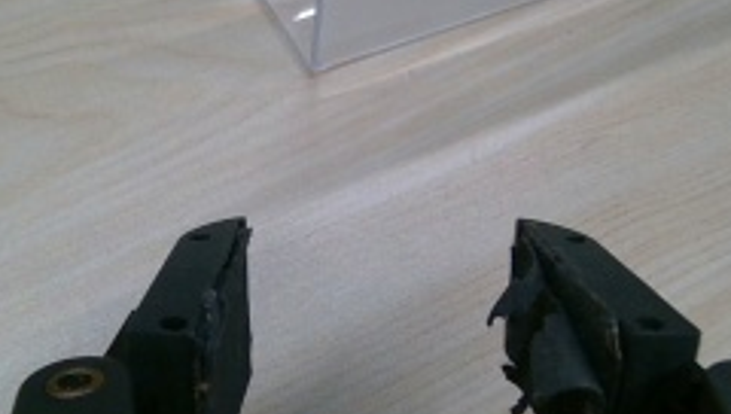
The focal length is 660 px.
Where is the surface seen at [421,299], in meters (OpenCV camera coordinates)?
(0.012, 0.019, 0.137)

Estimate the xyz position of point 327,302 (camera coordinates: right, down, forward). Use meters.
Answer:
(-0.008, 0.020, 0.134)

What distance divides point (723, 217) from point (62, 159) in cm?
15.3

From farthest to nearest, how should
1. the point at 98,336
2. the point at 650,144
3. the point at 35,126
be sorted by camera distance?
the point at 650,144
the point at 35,126
the point at 98,336

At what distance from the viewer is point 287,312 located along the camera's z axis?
13.2cm

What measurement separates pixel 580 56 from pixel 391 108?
0.056 metres

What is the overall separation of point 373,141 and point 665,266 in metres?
0.071

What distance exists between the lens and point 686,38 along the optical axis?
19.3 cm

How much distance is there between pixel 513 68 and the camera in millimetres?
177

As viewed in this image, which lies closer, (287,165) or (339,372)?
(339,372)

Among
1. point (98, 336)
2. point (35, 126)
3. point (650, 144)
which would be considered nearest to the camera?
point (98, 336)

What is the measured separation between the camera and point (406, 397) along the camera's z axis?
0.126 m

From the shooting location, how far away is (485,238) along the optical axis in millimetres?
148

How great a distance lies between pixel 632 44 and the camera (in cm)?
18.8

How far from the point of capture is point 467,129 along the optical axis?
0.165m

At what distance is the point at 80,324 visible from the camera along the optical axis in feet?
0.411

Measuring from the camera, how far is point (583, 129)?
0.555 ft

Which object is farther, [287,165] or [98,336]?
[287,165]

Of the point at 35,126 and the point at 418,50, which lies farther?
the point at 418,50

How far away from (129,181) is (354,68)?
6.4cm

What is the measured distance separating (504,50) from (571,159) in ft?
0.122

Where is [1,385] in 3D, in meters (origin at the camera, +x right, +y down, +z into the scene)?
(-0.068, 0.033, 0.117)

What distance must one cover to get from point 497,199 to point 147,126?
83 millimetres
